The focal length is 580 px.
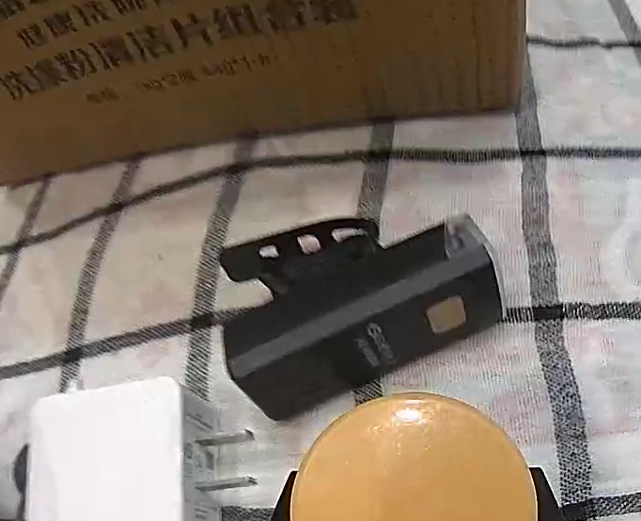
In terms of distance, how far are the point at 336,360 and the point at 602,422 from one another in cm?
7.0

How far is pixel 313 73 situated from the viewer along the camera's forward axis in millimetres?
179

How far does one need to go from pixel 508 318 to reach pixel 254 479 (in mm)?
83

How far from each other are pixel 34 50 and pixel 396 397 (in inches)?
6.53

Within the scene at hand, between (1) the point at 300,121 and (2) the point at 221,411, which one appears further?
(1) the point at 300,121

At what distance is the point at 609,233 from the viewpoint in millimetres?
157

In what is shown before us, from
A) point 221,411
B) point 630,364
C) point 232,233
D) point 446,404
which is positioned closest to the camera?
point 446,404

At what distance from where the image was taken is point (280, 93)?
0.189 metres

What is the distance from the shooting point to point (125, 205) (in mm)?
217

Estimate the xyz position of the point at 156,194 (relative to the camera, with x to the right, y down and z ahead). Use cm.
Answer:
(-6.3, -2.6, 21.4)

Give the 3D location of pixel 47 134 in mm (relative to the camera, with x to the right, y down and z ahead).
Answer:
(-110, -52, 211)

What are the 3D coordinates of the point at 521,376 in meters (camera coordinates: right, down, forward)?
(0.052, 0.030, 0.143)

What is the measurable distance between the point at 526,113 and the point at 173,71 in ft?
0.393

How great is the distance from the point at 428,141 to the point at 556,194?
0.155 feet

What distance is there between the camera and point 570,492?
0.407ft

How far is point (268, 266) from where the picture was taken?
0.169 meters

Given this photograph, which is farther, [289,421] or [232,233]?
[232,233]

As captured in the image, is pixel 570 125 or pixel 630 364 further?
pixel 570 125

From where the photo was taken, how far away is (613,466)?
0.124 m

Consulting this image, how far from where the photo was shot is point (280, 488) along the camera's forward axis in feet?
0.477

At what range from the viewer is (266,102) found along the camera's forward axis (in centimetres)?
19.3

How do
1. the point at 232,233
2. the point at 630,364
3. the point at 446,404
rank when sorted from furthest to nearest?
the point at 232,233 > the point at 630,364 > the point at 446,404
